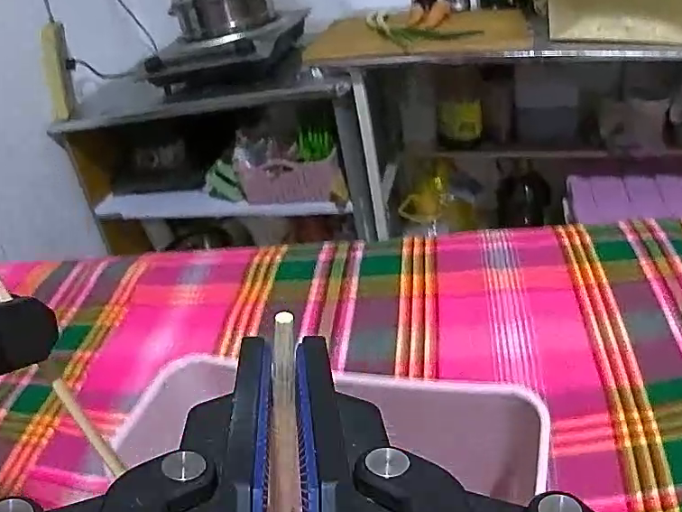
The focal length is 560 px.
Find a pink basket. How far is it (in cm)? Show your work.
Location: (282, 182)
Opposite edges: (244, 190), (342, 177)
Span in pixels = sqrt((342 - 244)^2 + (190 - 177)^2) = 99 px
True span ≈ 22.0 cm
Depth = focal length * true span / span in pixels = 560 * 22.0 / 99 = 124.4 cm
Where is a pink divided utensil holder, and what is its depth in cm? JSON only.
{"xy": [438, 414], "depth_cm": 18.3}
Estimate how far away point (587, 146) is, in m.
1.18
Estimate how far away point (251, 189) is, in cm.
121.6
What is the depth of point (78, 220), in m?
1.38
